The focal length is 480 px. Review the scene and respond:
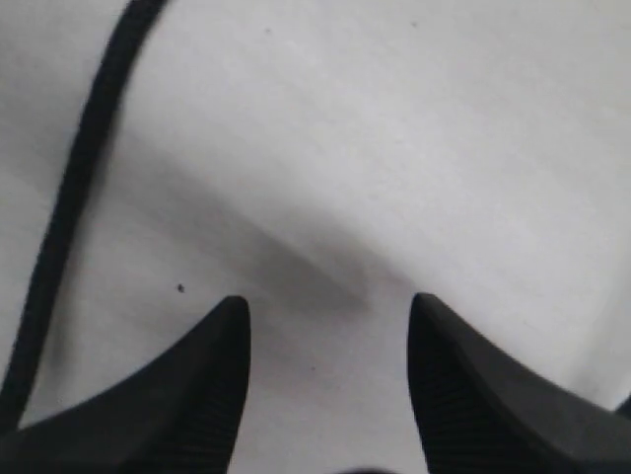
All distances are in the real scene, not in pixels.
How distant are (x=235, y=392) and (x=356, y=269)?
0.056m

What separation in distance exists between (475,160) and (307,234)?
54mm

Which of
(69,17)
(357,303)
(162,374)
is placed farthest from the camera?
(357,303)

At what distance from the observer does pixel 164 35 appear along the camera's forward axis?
12.7 cm

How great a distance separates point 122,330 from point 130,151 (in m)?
0.050

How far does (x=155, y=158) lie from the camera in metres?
0.132

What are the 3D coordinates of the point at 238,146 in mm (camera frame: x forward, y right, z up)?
(135, -21, 19)

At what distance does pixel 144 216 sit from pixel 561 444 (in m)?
0.111

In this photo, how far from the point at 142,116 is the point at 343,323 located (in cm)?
8.2

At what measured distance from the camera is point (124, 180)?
0.433 ft

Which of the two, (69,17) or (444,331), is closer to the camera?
(444,331)

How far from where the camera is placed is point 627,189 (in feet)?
0.498

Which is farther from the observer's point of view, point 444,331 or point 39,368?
point 39,368

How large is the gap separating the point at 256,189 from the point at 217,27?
44 millimetres

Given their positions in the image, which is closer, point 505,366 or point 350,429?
point 505,366

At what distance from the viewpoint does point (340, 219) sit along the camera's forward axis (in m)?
0.142

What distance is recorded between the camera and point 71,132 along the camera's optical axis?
12.8cm

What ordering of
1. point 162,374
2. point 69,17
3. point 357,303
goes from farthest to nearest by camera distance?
1. point 357,303
2. point 69,17
3. point 162,374

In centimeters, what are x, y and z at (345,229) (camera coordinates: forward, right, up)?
(14.3, 0.9, -0.4)

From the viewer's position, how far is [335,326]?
0.483 feet

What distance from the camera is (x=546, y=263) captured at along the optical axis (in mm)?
153

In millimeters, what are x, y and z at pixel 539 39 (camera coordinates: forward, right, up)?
(140, 64, 51)

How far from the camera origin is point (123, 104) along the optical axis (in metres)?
0.129
